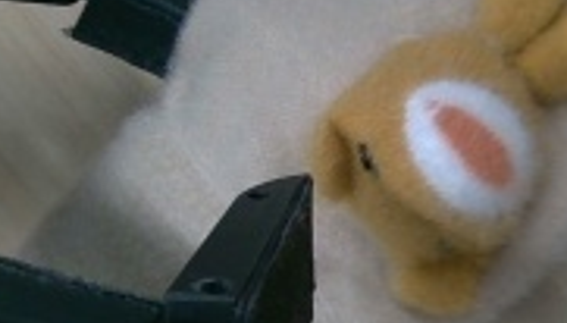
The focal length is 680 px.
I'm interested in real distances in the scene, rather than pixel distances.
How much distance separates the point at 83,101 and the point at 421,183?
0.443 ft

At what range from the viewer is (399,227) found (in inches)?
3.74

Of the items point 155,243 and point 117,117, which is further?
point 117,117

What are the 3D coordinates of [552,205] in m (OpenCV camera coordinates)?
(0.054, 0.009, 0.130)

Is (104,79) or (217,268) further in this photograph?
(104,79)

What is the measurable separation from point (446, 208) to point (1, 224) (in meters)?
0.15

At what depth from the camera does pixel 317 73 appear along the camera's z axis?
0.12 metres

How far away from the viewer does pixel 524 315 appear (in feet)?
0.46

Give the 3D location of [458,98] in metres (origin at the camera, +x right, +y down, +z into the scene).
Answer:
(0.028, -0.010, 0.106)

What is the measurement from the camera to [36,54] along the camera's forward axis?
0.23m

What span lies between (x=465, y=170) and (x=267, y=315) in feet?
0.14

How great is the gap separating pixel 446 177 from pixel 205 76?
0.156 feet

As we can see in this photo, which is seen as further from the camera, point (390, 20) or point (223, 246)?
point (390, 20)

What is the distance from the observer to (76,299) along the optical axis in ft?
0.31

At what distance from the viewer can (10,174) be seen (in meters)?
0.22

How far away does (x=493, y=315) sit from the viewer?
0.14 m

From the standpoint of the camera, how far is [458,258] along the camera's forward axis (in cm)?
11.3

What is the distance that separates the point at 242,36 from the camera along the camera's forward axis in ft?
0.40

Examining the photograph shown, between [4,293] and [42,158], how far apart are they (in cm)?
10.6

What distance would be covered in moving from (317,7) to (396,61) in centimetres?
2.7

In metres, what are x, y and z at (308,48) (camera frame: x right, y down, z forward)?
(0.005, -0.019, 0.118)

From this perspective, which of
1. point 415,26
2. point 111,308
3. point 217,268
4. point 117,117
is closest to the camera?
point 217,268

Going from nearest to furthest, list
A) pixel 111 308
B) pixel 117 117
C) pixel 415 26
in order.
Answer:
pixel 111 308
pixel 415 26
pixel 117 117
